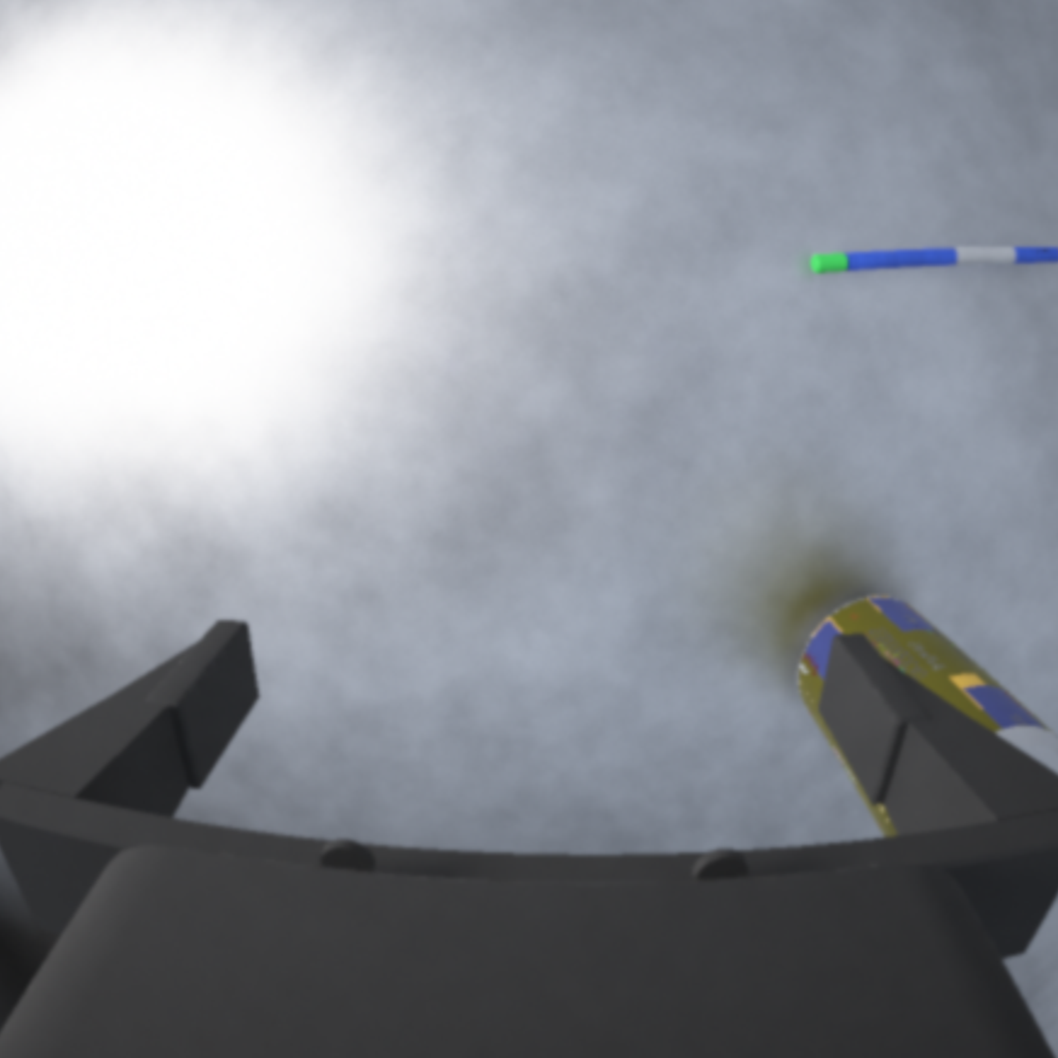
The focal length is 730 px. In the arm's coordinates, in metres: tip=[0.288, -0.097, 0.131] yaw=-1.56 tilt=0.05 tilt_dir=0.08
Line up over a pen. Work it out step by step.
Pen: at (938, 257)
Going straight down, the gripper lands at: (545, 471)
Gap right in the image ≈ 0.156 m
Gap up in the image ≈ 0.094 m
Image right, in the arm's axes = (cos(yaw), sin(yaw)) = (cos(-1.56), sin(-1.56)) = (0.011, -1.000)
Image up, in the arm's axes = (-sin(yaw), cos(yaw)) = (1.000, 0.011)
Move = gap right · image right + gap up · image up = 0.156 · (0.011, -1.000) + 0.094 · (1.000, 0.011) = (0.096, -0.155) m
Goal = tip + move = (0.288, -0.097) + (0.096, -0.155) = (0.384, -0.252) m
Distance to move = √(0.096² + (-0.155)²) = 0.182 m
Lined up to begin with (within 0.02 m)? 0.182 ≥ 0.02, so no
